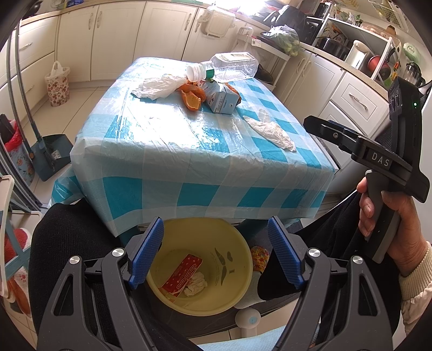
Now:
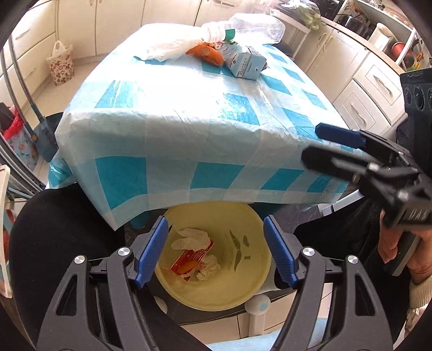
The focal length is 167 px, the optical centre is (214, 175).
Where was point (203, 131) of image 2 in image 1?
[185, 158]
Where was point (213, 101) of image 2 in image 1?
[193, 135]
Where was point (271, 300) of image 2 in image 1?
[261, 315]
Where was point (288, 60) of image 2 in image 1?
[265, 90]
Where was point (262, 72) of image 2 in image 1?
[238, 106]
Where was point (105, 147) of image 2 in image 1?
[111, 169]
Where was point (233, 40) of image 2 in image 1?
[213, 78]
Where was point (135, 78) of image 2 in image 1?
[133, 114]
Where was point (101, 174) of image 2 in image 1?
[106, 190]
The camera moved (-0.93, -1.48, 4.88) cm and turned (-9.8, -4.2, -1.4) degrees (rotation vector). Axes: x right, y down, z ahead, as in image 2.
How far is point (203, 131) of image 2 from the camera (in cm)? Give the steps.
Same point in image 1: (185, 158)
Lens distortion: small
Corrected for the turn = (185, 158) rotated by (9.8, 4.2, 1.4) degrees = (198, 128)
Parallax in x = 198 - 203 = -5 px, too small to triangulate
Estimated depth ≈ 14.3 cm
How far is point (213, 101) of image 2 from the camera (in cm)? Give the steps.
Same point in image 1: (193, 135)
Lens distortion: too large to triangulate
Estimated depth ≈ 16.2 cm
